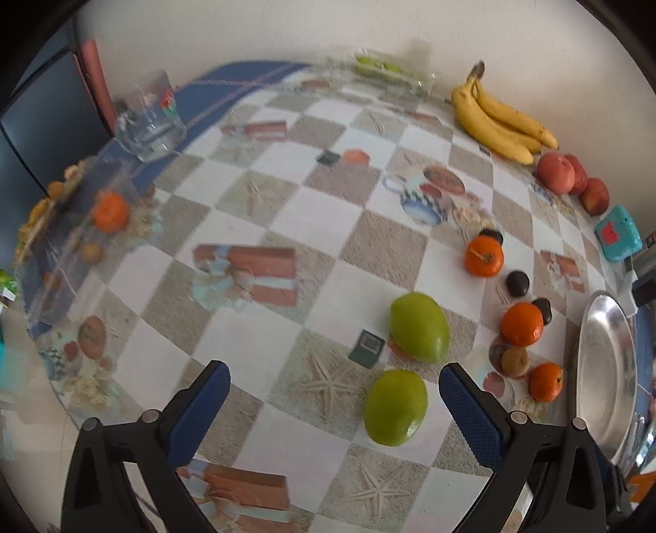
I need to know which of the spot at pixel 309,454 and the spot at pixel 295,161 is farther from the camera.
spot at pixel 295,161
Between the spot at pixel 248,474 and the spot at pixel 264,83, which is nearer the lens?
spot at pixel 248,474
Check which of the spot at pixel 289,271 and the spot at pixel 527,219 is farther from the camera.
spot at pixel 527,219
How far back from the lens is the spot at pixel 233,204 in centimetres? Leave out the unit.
22.1
